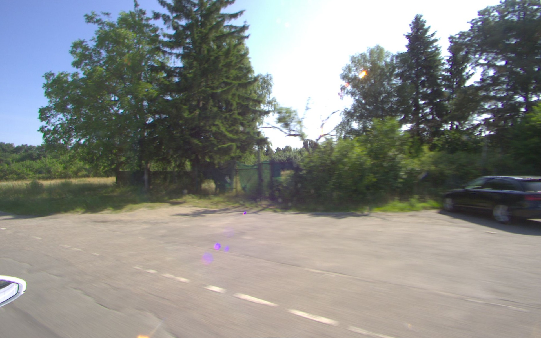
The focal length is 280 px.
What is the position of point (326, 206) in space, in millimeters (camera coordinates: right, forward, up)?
(2533, 12477, -1388)

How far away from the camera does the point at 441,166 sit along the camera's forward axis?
14127mm

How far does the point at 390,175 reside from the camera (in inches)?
521

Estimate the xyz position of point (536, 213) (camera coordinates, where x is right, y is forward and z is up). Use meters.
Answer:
(7.45, 7.77, -1.07)

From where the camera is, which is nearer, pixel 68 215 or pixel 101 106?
pixel 68 215

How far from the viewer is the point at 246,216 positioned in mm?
10724

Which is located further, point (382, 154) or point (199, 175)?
point (199, 175)

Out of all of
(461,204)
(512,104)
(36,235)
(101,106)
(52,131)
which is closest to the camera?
(36,235)

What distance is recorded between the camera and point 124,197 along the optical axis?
16399 mm

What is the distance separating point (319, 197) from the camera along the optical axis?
1328 cm

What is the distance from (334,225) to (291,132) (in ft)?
21.7

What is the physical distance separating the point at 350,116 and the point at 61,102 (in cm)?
2913

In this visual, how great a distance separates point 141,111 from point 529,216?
1812 cm

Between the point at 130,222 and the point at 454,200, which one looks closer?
the point at 130,222

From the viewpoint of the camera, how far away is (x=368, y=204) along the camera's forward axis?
506 inches

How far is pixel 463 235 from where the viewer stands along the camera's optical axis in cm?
724

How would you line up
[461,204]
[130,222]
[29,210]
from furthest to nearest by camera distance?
1. [29,210]
2. [461,204]
3. [130,222]

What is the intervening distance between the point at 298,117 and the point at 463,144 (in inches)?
720

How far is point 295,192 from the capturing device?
14.0 m

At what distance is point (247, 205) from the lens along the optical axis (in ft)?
42.2

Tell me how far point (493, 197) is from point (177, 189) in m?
15.4

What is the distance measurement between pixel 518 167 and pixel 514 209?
8.66m

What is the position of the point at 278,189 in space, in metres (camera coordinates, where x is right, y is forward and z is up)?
(0.39, 14.53, -0.76)
